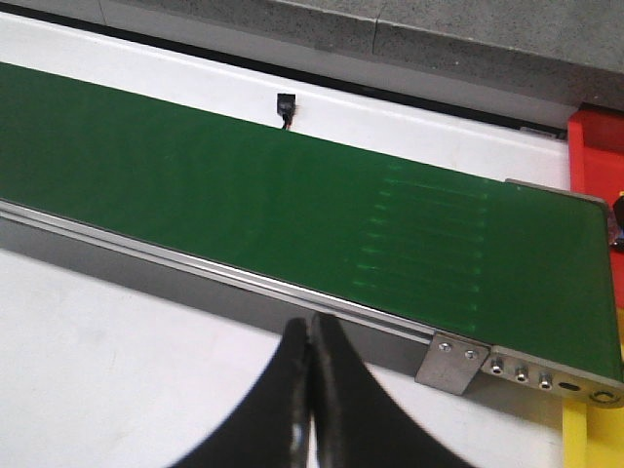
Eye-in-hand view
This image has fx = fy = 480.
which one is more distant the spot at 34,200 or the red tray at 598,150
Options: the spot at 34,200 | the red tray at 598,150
the red tray at 598,150
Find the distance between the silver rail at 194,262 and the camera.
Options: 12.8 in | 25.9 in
12.8 in
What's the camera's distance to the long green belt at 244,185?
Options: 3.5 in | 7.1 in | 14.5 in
14.5 in
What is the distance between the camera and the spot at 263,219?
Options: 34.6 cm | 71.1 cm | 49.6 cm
34.6 cm
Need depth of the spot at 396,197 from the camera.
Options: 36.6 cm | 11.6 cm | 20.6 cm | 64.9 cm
36.6 cm
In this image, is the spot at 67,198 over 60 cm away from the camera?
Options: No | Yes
No
